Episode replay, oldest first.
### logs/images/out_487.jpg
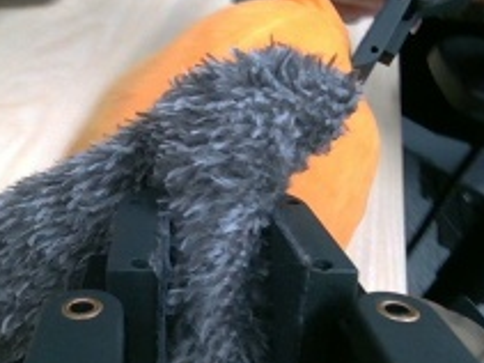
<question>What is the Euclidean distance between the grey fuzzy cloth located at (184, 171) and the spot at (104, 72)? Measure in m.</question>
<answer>around 0.241 m</answer>
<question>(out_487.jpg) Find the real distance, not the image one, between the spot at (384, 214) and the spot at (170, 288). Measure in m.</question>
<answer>around 0.261 m</answer>
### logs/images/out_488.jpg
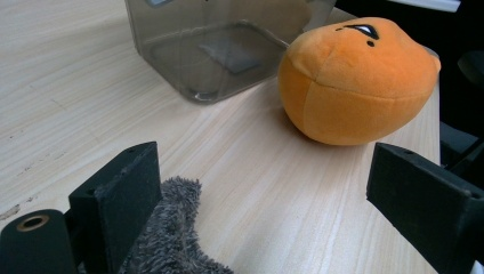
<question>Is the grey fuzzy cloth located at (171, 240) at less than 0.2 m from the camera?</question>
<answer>yes</answer>
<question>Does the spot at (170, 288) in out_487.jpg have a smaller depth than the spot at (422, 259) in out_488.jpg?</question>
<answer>yes</answer>
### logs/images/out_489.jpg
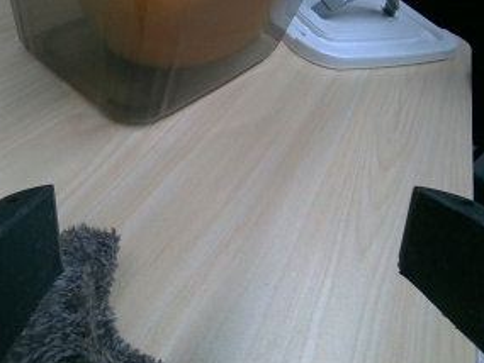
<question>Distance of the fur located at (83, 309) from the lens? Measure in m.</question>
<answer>around 0.113 m</answer>
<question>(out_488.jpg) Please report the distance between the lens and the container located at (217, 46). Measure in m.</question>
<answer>around 0.195 m</answer>
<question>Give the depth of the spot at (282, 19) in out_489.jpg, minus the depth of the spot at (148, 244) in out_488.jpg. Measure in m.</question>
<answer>0.186 m</answer>
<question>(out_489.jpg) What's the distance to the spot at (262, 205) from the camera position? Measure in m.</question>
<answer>around 0.222 m</answer>
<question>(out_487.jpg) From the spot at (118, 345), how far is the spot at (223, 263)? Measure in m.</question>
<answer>around 0.030 m</answer>
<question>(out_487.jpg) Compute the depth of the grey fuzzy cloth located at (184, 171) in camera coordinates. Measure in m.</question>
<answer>around 0.096 m</answer>
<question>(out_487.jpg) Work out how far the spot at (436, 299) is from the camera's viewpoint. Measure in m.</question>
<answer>around 0.587 m</answer>
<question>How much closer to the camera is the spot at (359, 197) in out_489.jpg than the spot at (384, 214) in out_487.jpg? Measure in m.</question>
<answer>0.074 m</answer>
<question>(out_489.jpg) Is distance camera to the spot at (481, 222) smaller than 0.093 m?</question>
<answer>yes</answer>
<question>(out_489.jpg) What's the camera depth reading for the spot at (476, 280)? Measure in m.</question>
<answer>around 0.070 m</answer>
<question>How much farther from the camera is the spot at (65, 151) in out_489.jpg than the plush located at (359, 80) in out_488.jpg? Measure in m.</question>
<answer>0.028 m</answer>
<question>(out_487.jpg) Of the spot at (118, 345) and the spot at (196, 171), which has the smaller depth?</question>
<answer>the spot at (118, 345)</answer>
